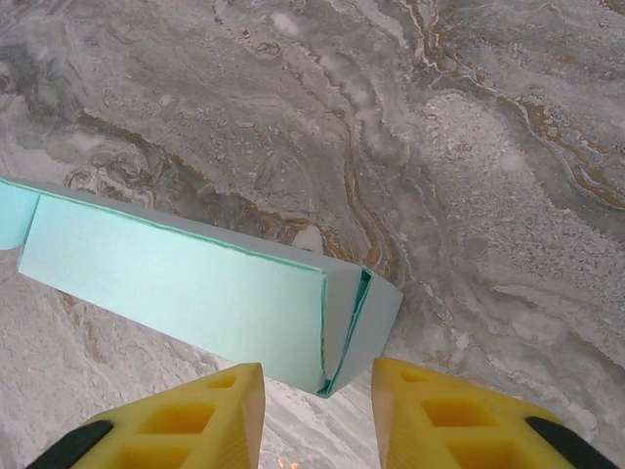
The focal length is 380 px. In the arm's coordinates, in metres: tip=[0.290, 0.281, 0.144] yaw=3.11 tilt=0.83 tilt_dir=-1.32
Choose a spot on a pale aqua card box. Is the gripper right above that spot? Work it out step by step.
Pale aqua card box: at (241, 297)
Where the gripper would land: (343, 377)
Gap right in the image ~ -0.030 m
Gap up in the image ~ 0.025 m
Image right, in the arm's axes = (cos(yaw), sin(yaw)) = (cos(3.11), sin(3.11)) = (-1.000, 0.032)
Image up, in the arm's axes = (-sin(yaw), cos(yaw)) = (-0.032, -1.000)
Move = gap right * image right + gap up * image up = -0.030 * (-1.000, 0.032) + 0.025 * (-0.032, -1.000) = (0.029, -0.026) m
Goal = tip + move = (0.290, 0.281) + (0.029, -0.026) = (0.319, 0.255) m
Distance to move = sqrt(0.029**2 + (-0.026)**2) = 0.039 m
Lined up (within 0.02 m)? 0.039 >= 0.02, so no
